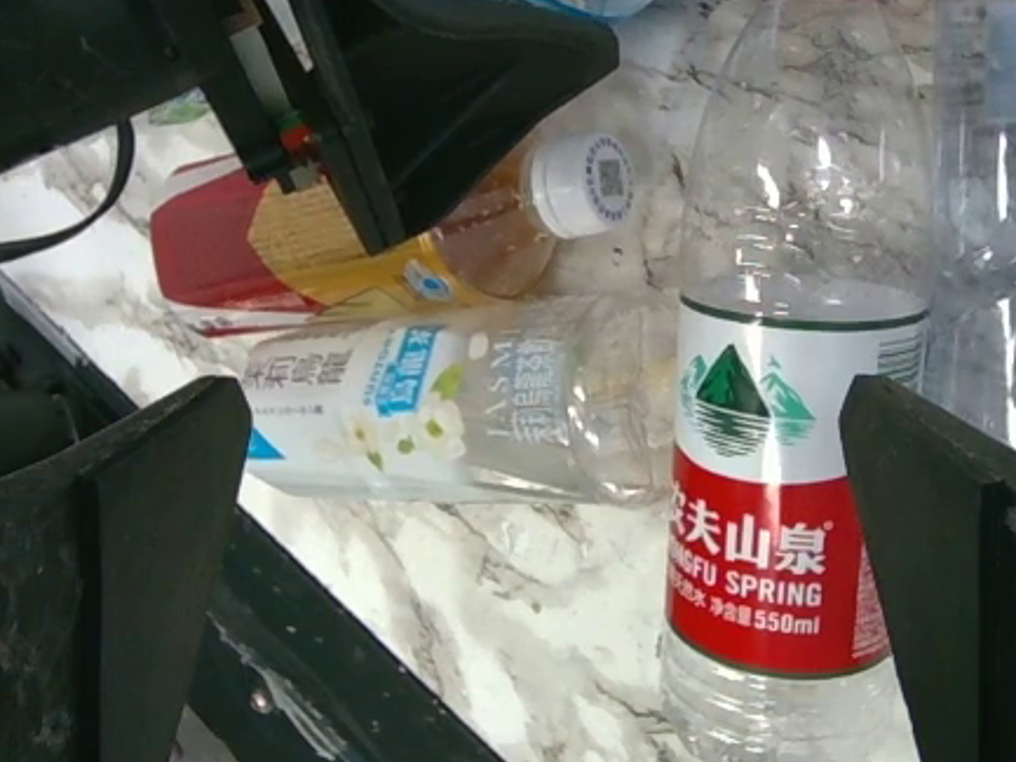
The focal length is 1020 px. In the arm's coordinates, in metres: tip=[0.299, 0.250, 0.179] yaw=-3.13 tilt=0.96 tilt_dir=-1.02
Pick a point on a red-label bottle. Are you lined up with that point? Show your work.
Red-label bottle: pixel (768, 498)
Going straight down, the gripper lands at: (823, 307)
Gap right in the image ≈ -0.012 m
Gap up in the image ≈ -0.047 m
Image right, in the arm's axes = (cos(yaw), sin(yaw)) = (cos(-3.13), sin(-3.13)) = (-1.000, -0.012)
Image up, in the arm's axes = (-sin(yaw), cos(yaw)) = (0.012, -1.000)
Move = gap right × image right + gap up × image up = -0.012 × (-1.000, -0.012) + (-0.047) × (0.012, -1.000) = (0.011, 0.047) m
Target = tip + move = (0.299, 0.250) + (0.011, 0.047) = (0.310, 0.297) m
Distance to move = √(0.011² + 0.047²) = 0.048 m
Lined up (within 0.02 m)? 0.048 ≥ 0.02, so no
